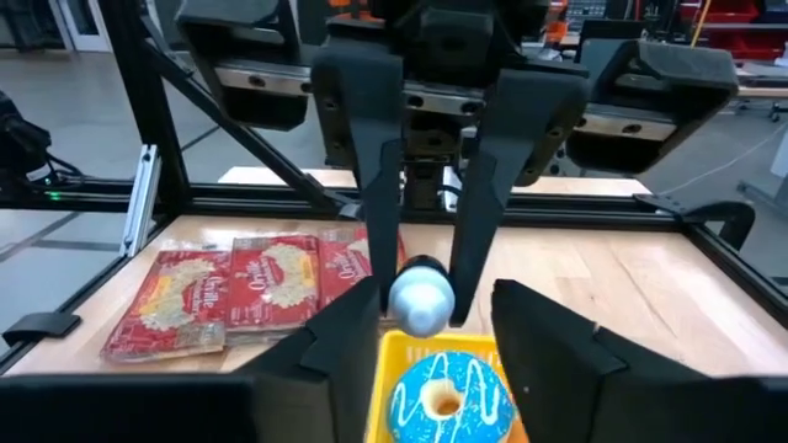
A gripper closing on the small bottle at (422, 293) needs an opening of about 17 mm.
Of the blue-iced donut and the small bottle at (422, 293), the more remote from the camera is the blue-iced donut.
